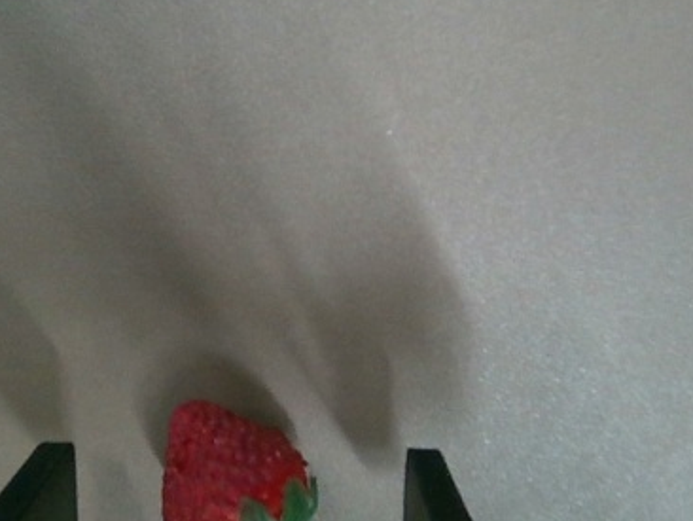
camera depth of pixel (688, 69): 14.7 cm
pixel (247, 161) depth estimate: 14.9 cm
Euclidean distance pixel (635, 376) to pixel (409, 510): 5.5 cm
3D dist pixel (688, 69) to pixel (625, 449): 8.0 cm
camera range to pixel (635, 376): 16.0 cm
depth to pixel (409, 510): 15.1 cm
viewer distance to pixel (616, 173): 15.1 cm
